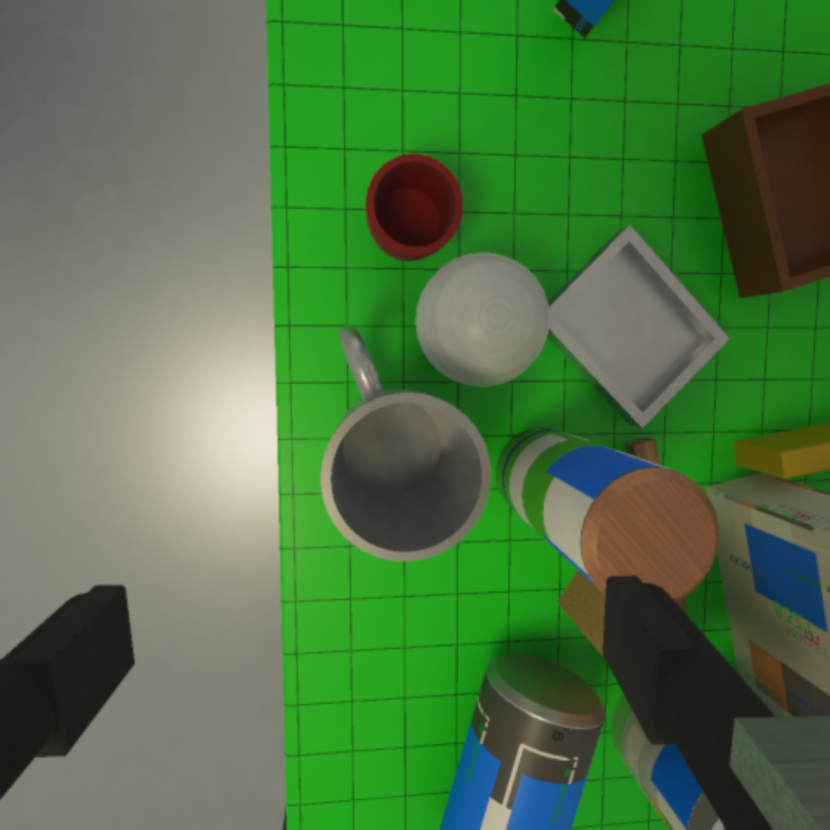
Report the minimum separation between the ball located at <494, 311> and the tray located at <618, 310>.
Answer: 0.7 cm
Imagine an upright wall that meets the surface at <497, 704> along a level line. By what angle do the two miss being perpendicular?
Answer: 65 degrees
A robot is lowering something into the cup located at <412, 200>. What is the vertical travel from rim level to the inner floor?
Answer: 3.5 cm
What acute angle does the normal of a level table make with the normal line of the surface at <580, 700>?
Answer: 90 degrees
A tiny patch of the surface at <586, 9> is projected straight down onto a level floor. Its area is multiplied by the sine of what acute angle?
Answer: 0 degrees
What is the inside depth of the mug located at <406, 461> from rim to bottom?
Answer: 8.7 cm
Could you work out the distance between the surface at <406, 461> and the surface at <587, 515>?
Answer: 13.8 cm
